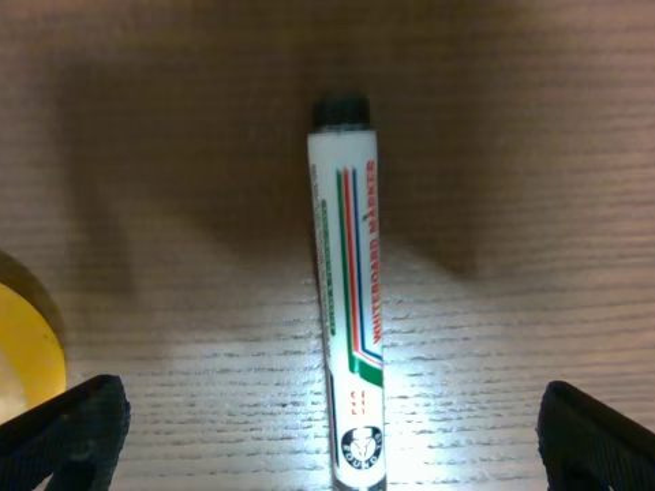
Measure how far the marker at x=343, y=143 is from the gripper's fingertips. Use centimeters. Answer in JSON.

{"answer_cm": 5.6}

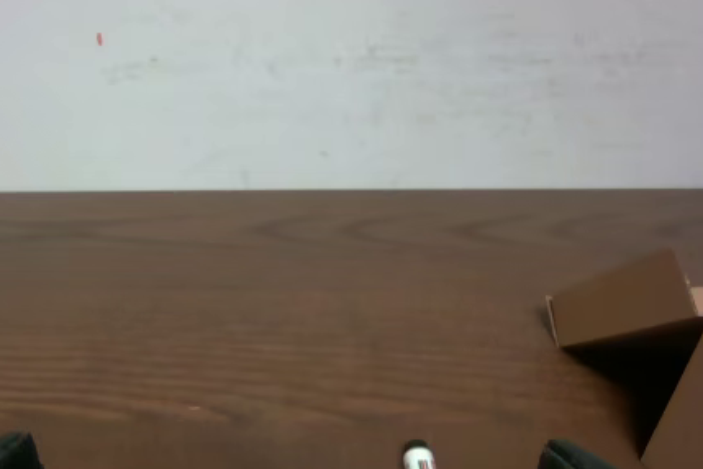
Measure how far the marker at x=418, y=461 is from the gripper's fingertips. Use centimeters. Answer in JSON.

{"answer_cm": 20.3}

